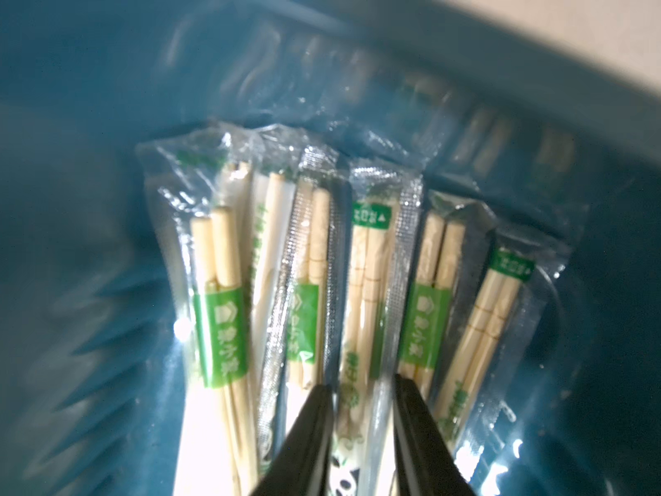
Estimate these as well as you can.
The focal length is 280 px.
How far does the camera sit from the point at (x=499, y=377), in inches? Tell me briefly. 3.6 inches, roughly.
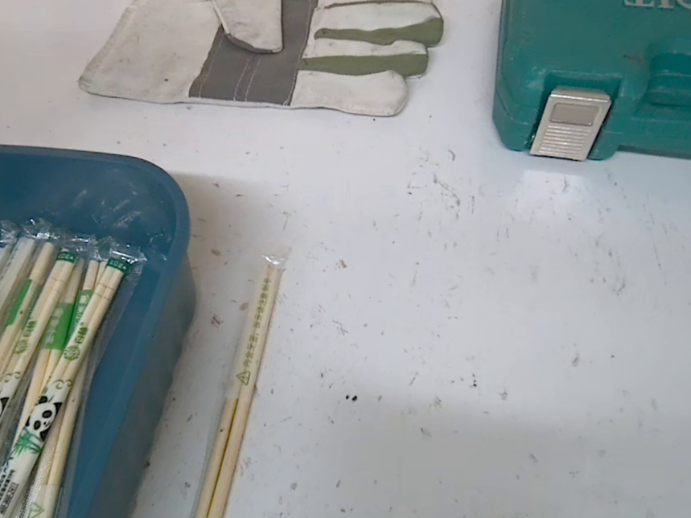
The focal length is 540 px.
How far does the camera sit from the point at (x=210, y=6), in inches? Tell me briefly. 17.7 inches, roughly.
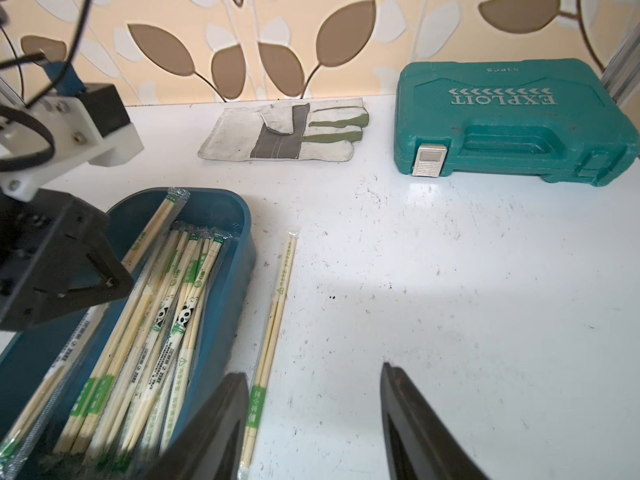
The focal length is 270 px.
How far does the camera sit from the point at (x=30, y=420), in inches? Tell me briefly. 7.5 inches, roughly.
